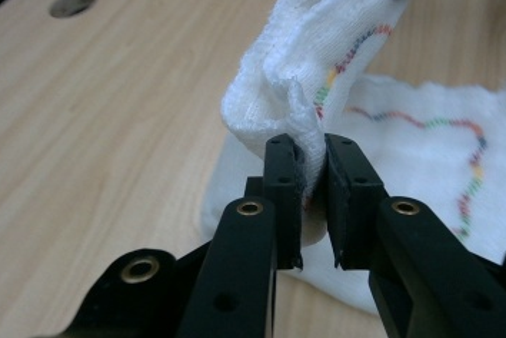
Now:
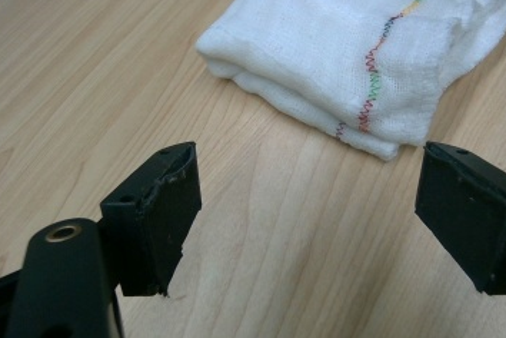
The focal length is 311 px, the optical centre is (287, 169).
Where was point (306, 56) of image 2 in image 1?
hidden
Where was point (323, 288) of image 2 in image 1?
out of view
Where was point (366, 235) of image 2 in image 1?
out of view
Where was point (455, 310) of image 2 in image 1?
out of view
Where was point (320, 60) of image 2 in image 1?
hidden
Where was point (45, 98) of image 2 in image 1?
out of view
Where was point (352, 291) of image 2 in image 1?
out of view
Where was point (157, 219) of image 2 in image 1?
on the gripper
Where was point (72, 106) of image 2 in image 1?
out of view
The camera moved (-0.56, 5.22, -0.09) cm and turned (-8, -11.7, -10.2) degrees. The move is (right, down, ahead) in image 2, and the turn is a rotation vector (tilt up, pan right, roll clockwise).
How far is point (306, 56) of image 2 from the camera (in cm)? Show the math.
In image 1: hidden, so can't triangulate
Estimated depth ≈ 14.9 cm
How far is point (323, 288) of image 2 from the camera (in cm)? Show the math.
In image 1: out of view, so can't triangulate
Estimated depth ≈ 13.2 cm
